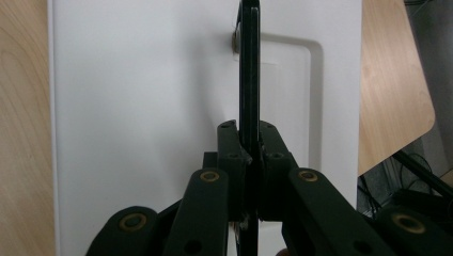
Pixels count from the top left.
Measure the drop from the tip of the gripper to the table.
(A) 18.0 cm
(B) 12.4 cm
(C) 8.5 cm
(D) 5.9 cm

(B) 12.4 cm

